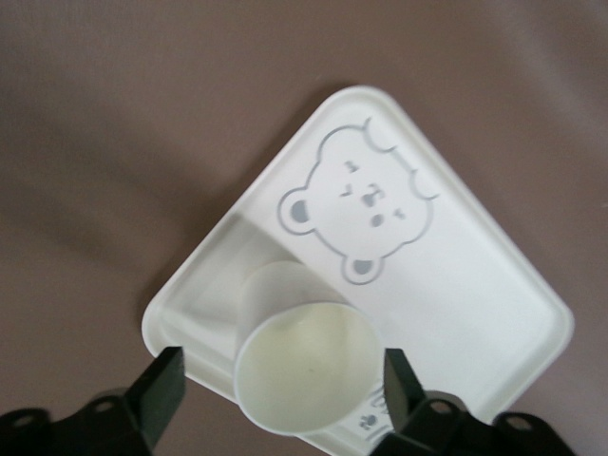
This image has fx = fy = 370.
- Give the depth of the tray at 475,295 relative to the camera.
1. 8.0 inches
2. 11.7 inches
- 2
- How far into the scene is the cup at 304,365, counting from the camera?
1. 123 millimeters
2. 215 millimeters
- 2
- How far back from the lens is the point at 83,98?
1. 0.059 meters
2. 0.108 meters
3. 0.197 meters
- 3
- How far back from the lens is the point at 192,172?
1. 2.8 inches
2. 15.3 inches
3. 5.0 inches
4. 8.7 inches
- 4
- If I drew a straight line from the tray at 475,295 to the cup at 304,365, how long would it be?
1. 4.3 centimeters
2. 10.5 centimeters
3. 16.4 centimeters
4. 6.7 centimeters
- 3
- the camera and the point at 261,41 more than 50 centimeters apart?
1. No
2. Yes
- 1
